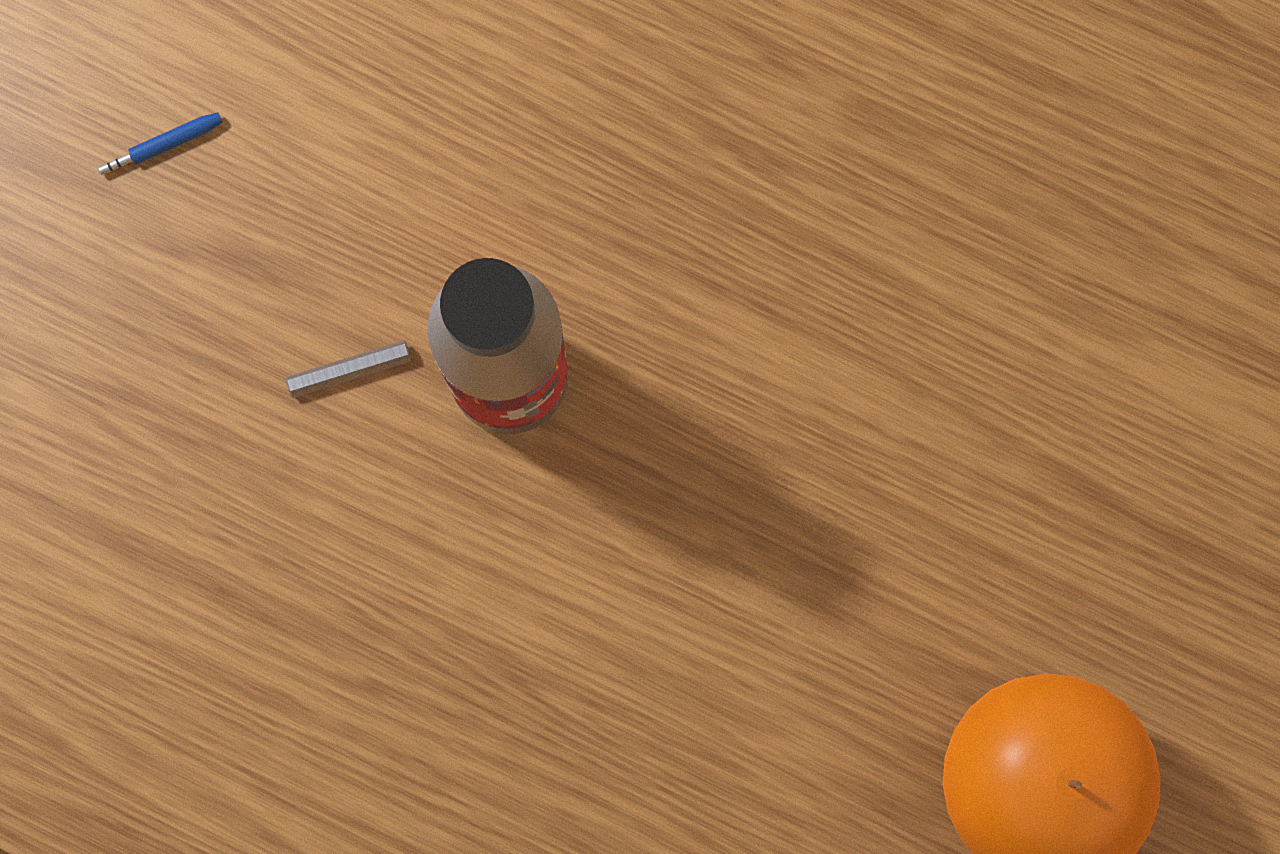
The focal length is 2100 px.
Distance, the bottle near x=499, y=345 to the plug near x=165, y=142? ~8.6 inches
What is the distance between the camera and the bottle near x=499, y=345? ~26.5 inches
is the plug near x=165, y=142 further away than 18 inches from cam Yes
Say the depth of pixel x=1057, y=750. ~28.5 inches
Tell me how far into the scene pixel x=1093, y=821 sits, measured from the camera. ~28.4 inches
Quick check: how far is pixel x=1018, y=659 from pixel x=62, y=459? ~14.7 inches
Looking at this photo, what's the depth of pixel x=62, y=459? ~31.7 inches
